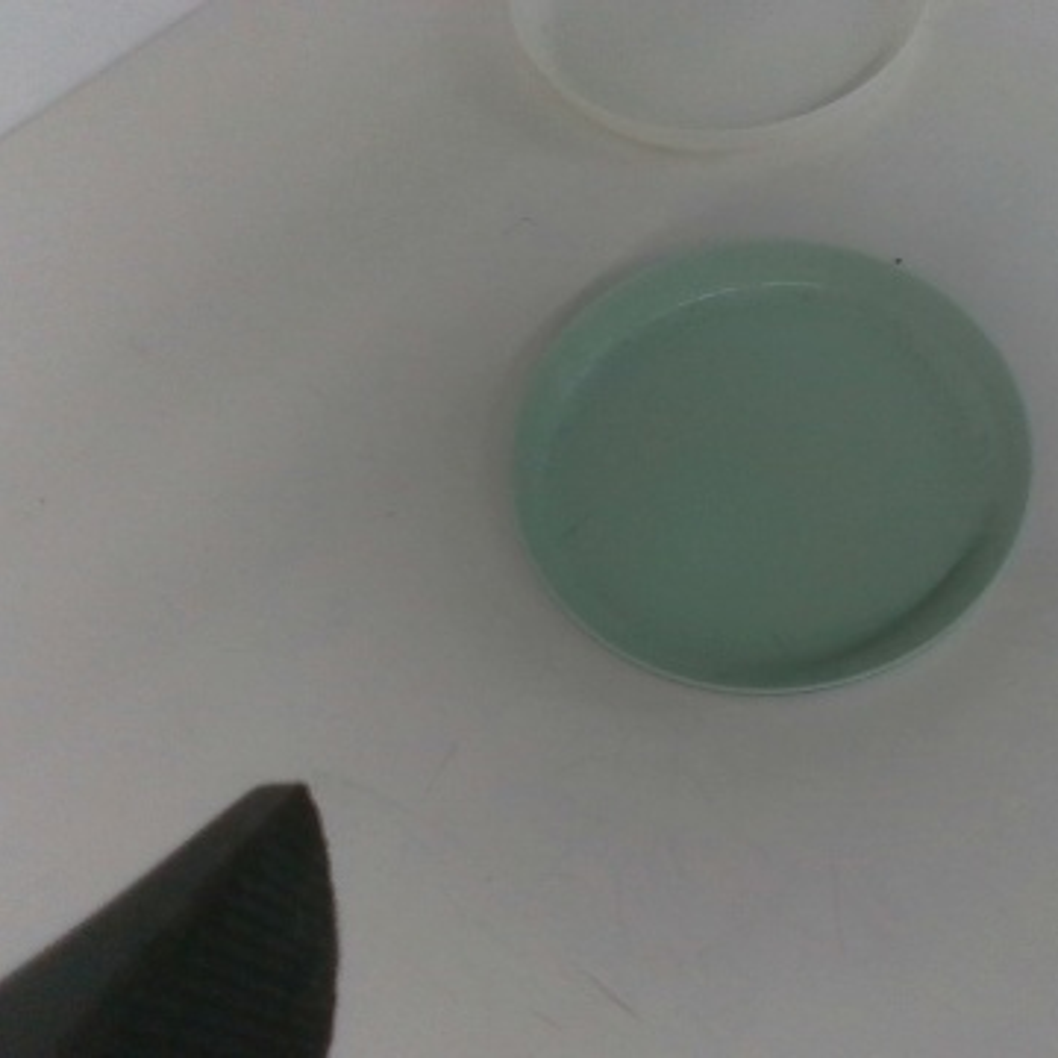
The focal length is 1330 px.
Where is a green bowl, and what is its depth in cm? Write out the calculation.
Location: (768, 465)
Endpoints: (512, 465), (1030, 465)
Size in pixels = 1030 - 512 = 518 px
Actual size ~ 19.2 cm
Distance from the camera = focal length * actual size / size in pixels = 1330 * 19.2 / 518 = 49.3 cm
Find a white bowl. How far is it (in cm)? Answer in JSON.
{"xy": [709, 66], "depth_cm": 62.6}
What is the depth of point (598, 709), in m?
0.464
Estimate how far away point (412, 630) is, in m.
0.484
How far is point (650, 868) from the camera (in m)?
0.435
